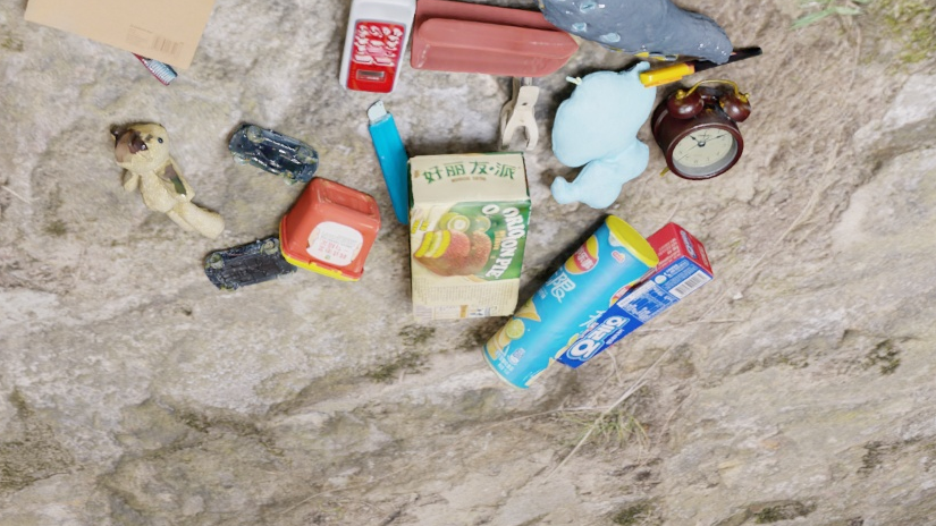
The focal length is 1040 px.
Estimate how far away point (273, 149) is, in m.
1.01
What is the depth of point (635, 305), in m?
1.14
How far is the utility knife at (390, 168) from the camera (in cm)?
105.7
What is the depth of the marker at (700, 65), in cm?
97.0
